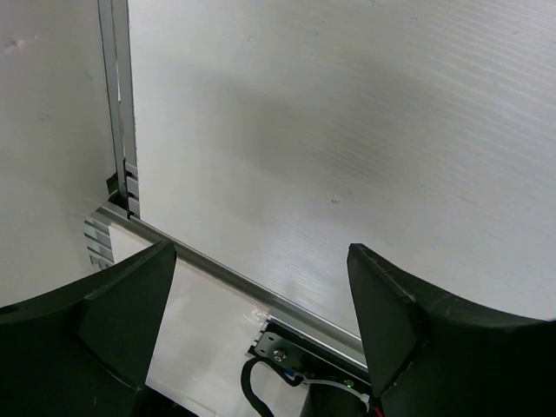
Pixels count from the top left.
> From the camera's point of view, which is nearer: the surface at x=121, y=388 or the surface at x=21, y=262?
the surface at x=121, y=388
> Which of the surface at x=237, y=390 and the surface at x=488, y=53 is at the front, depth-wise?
the surface at x=488, y=53
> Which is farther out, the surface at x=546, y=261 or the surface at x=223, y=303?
the surface at x=223, y=303
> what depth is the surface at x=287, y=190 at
0.231 meters
